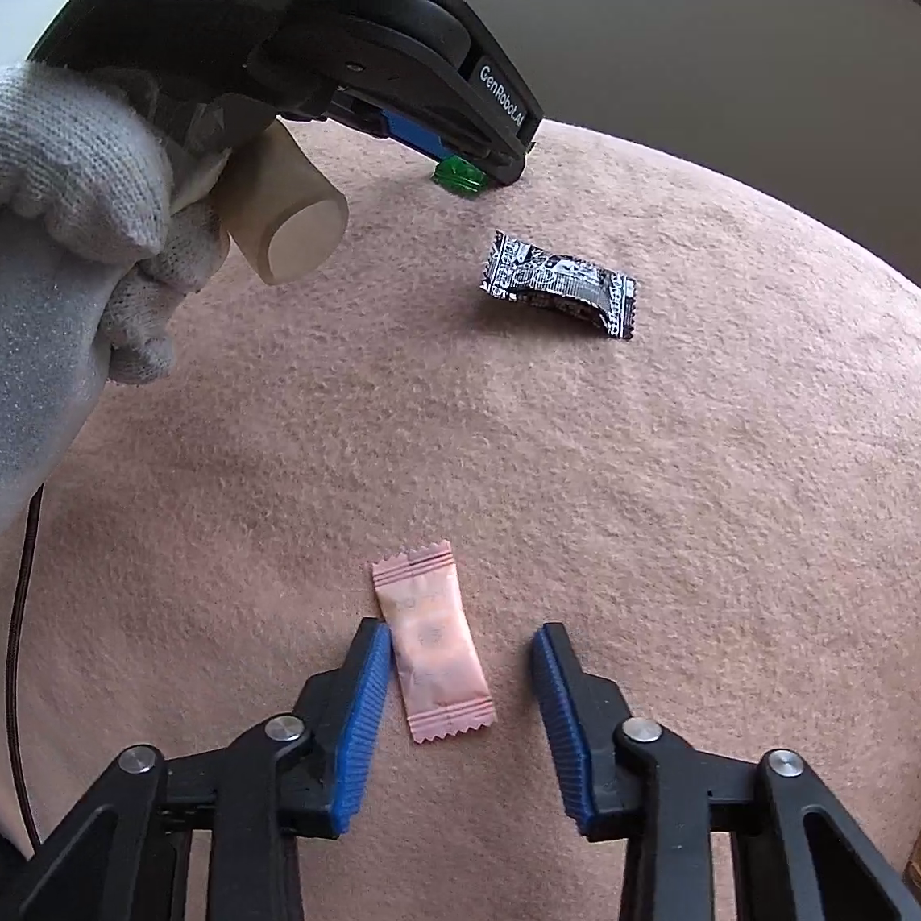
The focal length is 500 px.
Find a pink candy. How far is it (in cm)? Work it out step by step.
Pixel: (433, 640)
Opposite edges: (407, 553), (456, 735)
Apparent span = sqrt((456 - 407)**2 + (735 - 553)**2) = 188 px
Physical span ~ 4.9 cm
Distance from the camera = focal length * physical span / apparent span = 500 * 4.9 / 188 = 13.0 cm
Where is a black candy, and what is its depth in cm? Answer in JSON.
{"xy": [557, 282], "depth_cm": 14.4}
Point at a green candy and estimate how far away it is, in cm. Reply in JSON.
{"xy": [460, 175], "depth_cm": 17.3}
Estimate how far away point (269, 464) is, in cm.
14.4
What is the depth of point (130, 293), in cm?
8.8
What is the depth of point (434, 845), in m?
0.107
